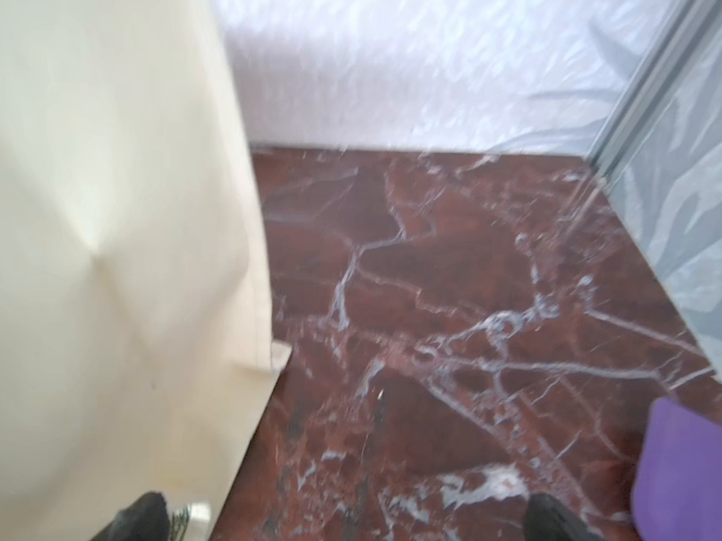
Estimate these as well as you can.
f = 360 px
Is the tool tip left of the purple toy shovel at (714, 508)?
yep
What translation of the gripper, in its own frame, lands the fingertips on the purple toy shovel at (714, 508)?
right: 204 millimetres, down: 95 millimetres and forward: 70 millimetres
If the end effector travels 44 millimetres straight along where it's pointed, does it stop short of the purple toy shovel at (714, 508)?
yep
